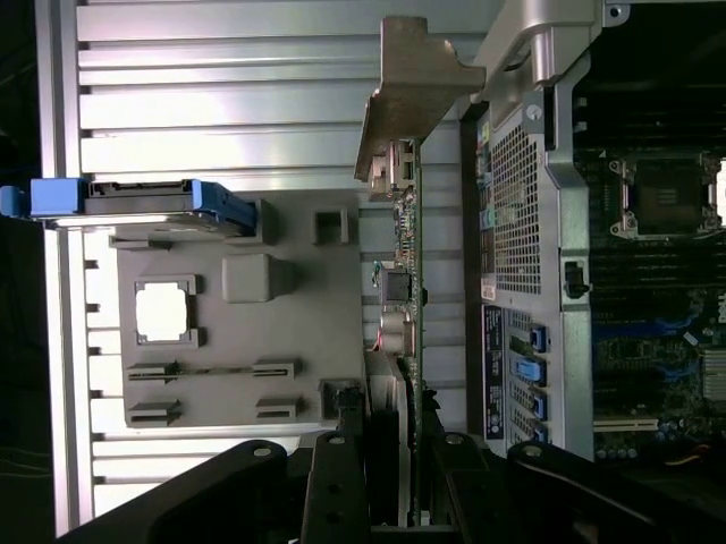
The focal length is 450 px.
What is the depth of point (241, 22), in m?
0.404
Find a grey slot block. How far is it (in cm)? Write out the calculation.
Pixel: (148, 414)
Endpoints: (130, 416), (180, 412)
Span in pixels = √((180 - 130)² + (416 - 412)²) = 50 px
Real span ≈ 4.1 cm
Depth = focal length × real span / span in pixels = 450 × 4.1 / 50 = 36.9 cm
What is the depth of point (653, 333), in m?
0.389
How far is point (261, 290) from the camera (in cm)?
26.1
